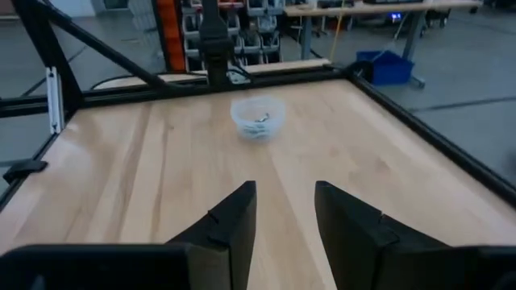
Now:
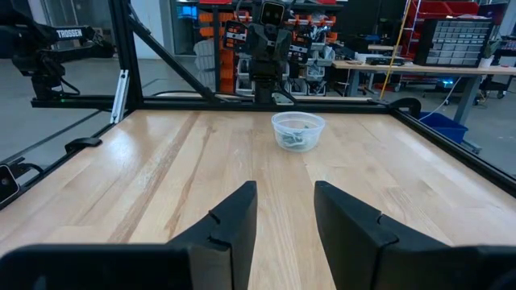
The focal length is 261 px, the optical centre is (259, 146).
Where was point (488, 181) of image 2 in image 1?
[434, 149]
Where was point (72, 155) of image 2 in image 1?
[16, 186]
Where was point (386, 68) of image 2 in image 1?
[338, 12]
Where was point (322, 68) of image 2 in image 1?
[273, 17]
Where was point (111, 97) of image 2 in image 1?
[42, 98]
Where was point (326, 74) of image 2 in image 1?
[278, 23]
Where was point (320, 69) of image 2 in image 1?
[271, 19]
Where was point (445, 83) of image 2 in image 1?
[393, 17]
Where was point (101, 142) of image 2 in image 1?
[46, 164]
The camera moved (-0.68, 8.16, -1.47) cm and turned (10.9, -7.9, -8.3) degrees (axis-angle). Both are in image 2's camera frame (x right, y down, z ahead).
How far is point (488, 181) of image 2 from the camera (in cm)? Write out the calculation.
In image 1: (434, 149)
Lens distortion: small
Corrected for the turn = (434, 149) rotated by (-10.9, 7.9, 8.3) degrees = (492, 235)
Shift in y = 235 - 181 = 54 px
Pixels from centre = 235 - 146 = 89 px
Depth = (focal length * move down - pixels from centre * move ahead) / shift = (261 * 8.16 - 89 * (-1.47)) / 54 = (2129.76 - (-130.83)) / 54 = 2260.59 / 54 = 41.9 cm
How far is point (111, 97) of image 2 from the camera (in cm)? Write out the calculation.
In image 1: (42, 98)
Lens distortion: small
Corrected for the turn = (42, 98) rotated by (-10.9, 7.9, 8.3) degrees = (106, 125)
Shift in y = 125 - 97 = 28 px
Pixels from centre = 125 - 146 = -21 px
Depth = (focal length * move down - pixels from centre * move ahead) / shift = (261 * 8.16 - (-21) * (-1.47)) / 28 = (2129.76 - 30.87) / 28 = 2098.89 / 28 = 75.0 cm
